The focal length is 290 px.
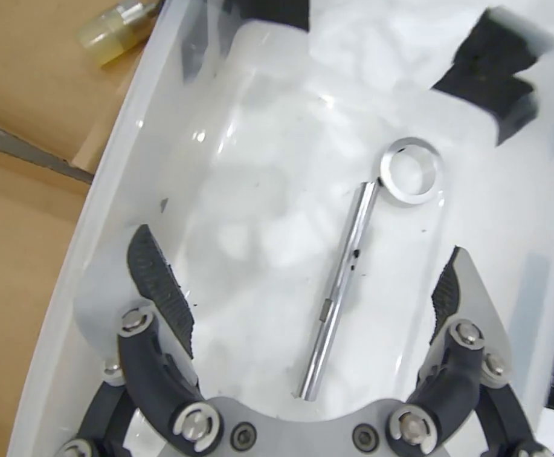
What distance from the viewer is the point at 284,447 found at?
0.055m

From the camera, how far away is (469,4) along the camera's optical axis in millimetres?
231

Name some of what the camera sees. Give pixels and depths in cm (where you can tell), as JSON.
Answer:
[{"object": "clear tray", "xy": [126, 110]}, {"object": "metal ring", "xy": [410, 169]}, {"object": "slim metal rod", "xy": [338, 285], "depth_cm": 19.8}, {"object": "yellowish cylinder", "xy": [109, 31], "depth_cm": 18.5}]

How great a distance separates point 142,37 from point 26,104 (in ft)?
0.291

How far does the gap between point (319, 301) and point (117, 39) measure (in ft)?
0.705

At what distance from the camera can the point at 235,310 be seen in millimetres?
191

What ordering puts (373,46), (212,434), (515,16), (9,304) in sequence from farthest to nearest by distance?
(373,46) > (9,304) > (515,16) > (212,434)

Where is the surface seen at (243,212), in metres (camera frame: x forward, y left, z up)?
(0.198, 0.022, 0.011)

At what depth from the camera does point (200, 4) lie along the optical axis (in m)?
0.132

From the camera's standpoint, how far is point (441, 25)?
0.226 m

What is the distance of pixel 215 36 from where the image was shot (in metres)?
0.160

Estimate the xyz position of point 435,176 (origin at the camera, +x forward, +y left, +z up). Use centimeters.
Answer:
(19.9, -11.5, 3.8)

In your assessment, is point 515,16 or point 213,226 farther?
point 213,226

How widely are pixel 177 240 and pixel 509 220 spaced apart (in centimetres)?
25.4

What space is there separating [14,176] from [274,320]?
0.628 ft

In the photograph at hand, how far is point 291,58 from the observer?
21.2 centimetres

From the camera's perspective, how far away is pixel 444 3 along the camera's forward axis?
0.229 m
